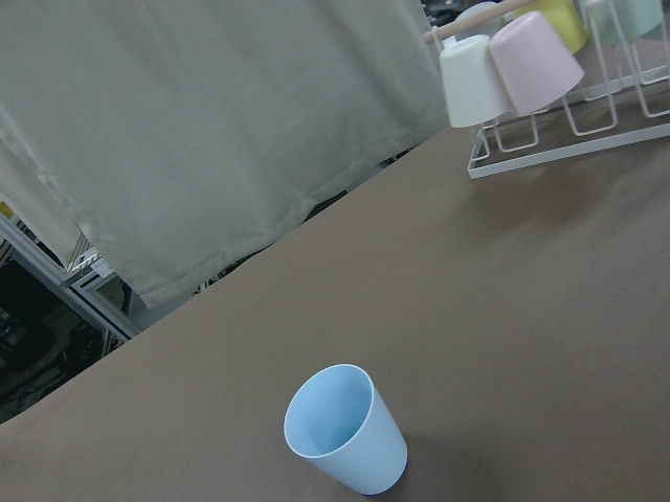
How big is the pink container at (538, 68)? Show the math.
Real span ≈ 9.2 cm
Edge pixels: (506, 25), (555, 99)
Span in the image = √((555 − 506)² + (99 − 25)²) = 89 px
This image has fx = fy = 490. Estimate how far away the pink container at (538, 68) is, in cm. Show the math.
Distance = focal length × real span ÷ span in the image = 490 × 9.2 ÷ 89 = 50.7 cm
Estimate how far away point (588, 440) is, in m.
0.332
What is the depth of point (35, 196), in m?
1.342
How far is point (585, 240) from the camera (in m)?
0.461
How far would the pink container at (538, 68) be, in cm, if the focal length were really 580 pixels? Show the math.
Distance = focal length × real span ÷ span in the image = 580 × 9.2 ÷ 89 = 60.0 cm
